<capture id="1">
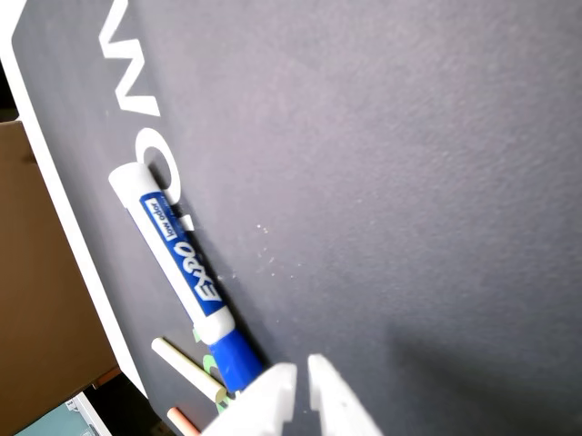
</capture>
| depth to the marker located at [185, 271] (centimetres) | 14 |
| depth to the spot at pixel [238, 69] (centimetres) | 10 |
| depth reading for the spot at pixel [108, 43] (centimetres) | 14 |
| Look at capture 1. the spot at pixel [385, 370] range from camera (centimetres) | 10 |
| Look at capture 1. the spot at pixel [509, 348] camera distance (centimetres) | 7 |
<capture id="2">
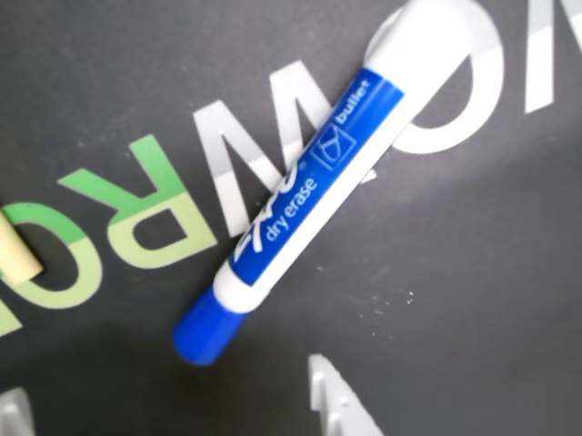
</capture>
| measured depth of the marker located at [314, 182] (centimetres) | 8 |
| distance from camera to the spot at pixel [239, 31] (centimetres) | 8 |
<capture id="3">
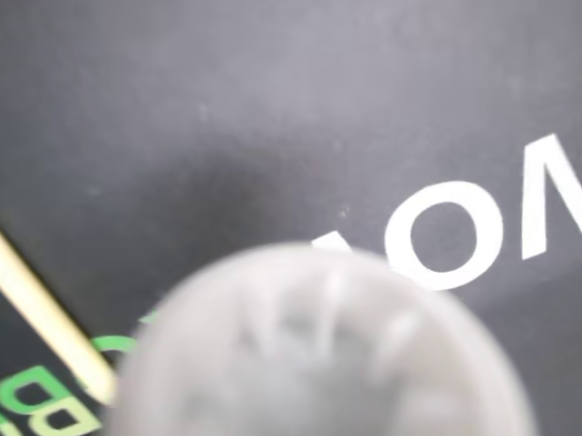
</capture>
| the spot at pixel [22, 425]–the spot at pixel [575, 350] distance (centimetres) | 24 |
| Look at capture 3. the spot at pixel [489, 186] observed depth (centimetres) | 11 |
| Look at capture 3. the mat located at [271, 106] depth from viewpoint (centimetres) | 10 |
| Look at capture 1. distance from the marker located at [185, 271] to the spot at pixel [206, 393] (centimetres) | 10 |
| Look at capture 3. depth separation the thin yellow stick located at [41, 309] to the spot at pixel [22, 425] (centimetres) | 3 |
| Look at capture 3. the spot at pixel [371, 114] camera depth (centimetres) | 10 |
